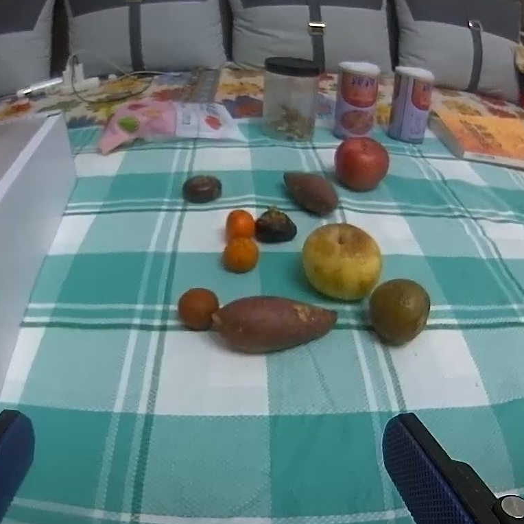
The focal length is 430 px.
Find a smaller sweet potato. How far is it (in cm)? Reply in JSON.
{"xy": [311, 192], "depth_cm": 42.7}
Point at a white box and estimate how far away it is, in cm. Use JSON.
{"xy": [20, 224], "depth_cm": 34.5}
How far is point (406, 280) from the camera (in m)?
0.29
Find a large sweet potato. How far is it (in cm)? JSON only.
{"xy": [274, 324], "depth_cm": 28.9}
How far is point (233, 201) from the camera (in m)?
0.47
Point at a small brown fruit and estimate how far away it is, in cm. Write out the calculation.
Position in the image: (197, 309)
Endpoints: (188, 328), (205, 288)
Span in pixels = √((205 − 188)² + (328 − 288)²) = 43 px
Real span ≈ 3.2 cm
Depth = focal length × real span ÷ span in pixels = 430 × 3.2 ÷ 43 = 32.0 cm
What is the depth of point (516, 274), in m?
0.36
